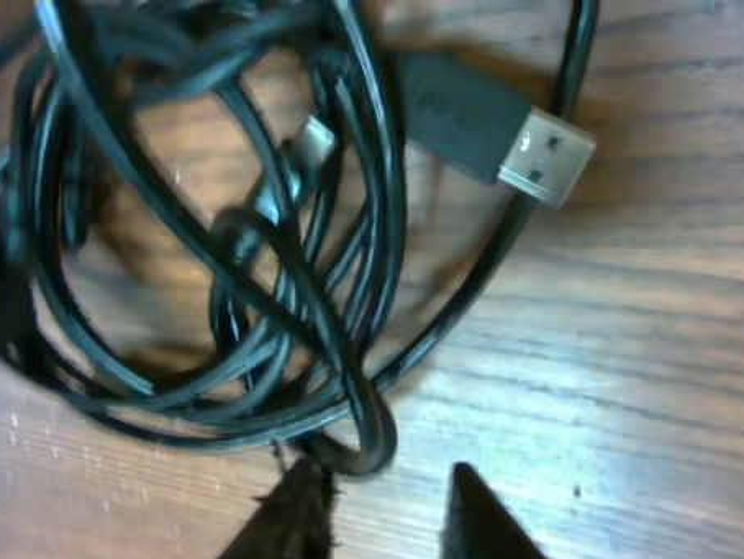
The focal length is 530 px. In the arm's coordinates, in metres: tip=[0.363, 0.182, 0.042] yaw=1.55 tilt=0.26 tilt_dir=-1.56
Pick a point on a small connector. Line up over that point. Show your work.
Small connector: at (474, 122)
Going straight down, the gripper lands at: (444, 352)
Error right in the image ≈ 0.007 m
Error up in the image ≈ 0.059 m
Image right, in the arm's axes = (cos(yaw), sin(yaw)) = (cos(1.55), sin(1.55)) = (0.021, 1.000)
Image up, in the arm's axes = (-sin(yaw), cos(yaw)) = (-1.000, 0.021)
Move = error right × image right + error up × image up = 0.007 × (0.021, 1.000) + 0.059 × (-1.000, 0.021) = (-0.059, 0.008) m
New position = tip + move = (0.363, 0.182) + (-0.059, 0.008) = (0.304, 0.190) m
Length of the move = √((-0.059)² + 0.008²) = 0.060 m
Lined up to begin with (within 0.02 m)? 0.060 ≥ 0.02, so no
